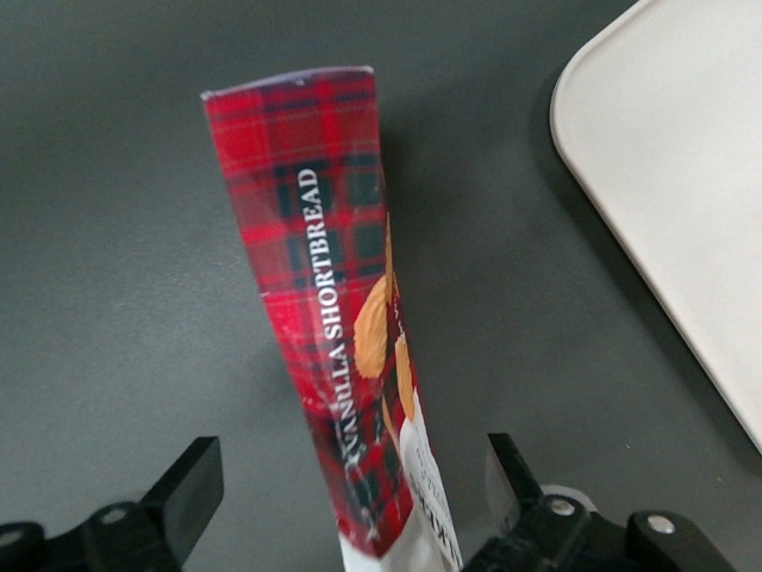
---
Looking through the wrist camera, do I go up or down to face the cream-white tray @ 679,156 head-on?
up
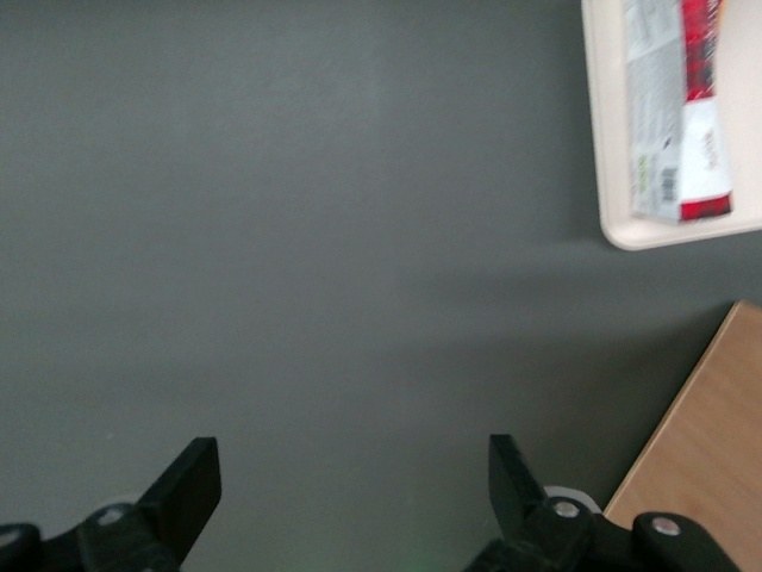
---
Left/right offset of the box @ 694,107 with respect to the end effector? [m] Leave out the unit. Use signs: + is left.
-0.252
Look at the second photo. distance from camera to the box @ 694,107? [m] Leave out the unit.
0.353
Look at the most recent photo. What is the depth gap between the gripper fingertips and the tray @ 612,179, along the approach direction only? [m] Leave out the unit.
0.310
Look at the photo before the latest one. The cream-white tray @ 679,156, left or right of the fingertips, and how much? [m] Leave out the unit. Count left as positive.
-0.153
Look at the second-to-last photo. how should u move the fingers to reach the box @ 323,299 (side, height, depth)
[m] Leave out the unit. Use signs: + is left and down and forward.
(0.002, -0.059, -0.046)
